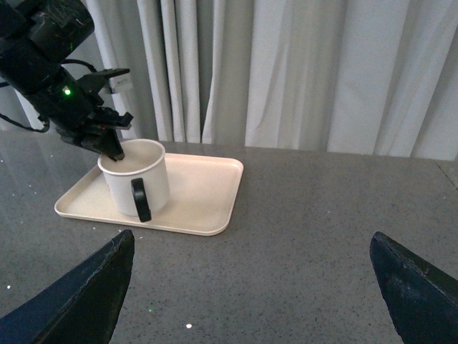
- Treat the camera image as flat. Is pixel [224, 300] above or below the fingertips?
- below
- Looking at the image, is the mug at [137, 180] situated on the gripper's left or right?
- left
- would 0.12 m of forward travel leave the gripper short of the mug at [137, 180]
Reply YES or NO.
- YES
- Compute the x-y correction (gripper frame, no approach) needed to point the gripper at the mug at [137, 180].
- left: 0.138 m / down: 0.138 m
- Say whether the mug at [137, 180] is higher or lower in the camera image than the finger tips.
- higher
